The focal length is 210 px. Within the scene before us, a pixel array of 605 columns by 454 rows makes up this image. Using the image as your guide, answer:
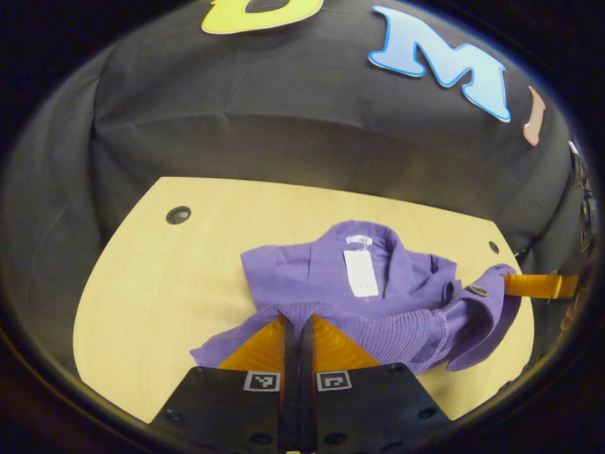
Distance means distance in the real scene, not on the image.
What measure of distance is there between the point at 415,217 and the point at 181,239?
1.904ft

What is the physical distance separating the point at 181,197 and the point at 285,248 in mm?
325

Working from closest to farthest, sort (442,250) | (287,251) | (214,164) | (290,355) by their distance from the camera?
(290,355)
(287,251)
(442,250)
(214,164)

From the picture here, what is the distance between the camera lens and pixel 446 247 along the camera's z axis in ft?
1.385

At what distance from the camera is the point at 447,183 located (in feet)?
1.540

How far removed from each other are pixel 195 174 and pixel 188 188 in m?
0.079

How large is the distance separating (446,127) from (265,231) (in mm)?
513

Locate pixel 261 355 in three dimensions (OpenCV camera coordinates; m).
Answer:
(-0.021, 0.077, 0.085)

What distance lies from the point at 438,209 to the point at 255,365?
69.4cm

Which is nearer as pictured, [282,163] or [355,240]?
[355,240]

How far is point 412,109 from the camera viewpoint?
1.045 ft

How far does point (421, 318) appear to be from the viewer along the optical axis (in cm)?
13.7

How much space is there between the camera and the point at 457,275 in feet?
1.158

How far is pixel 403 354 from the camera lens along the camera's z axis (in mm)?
115

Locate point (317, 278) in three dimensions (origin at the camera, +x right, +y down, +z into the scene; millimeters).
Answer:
(24, 94, 315)

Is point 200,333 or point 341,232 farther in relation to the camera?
point 341,232

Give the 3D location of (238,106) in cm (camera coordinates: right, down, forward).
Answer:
(-14.9, -32.5, 37.8)

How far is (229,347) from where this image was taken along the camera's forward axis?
0.126 metres

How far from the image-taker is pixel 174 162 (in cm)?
50.9

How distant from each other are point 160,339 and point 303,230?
34.9cm

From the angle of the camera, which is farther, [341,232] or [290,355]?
[341,232]

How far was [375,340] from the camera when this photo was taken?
0.126 meters

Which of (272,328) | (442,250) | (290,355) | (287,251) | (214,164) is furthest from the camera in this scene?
(214,164)
